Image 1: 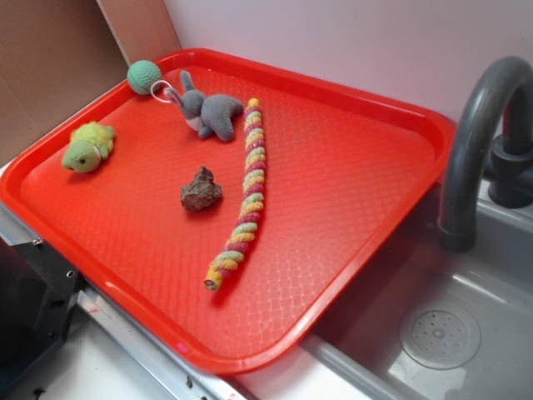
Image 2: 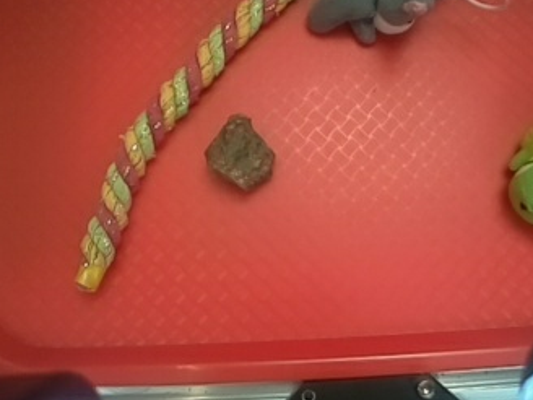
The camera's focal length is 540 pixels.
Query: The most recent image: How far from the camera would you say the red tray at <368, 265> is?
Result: 28.7 centimeters
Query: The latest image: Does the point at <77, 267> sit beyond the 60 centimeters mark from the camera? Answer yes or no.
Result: no
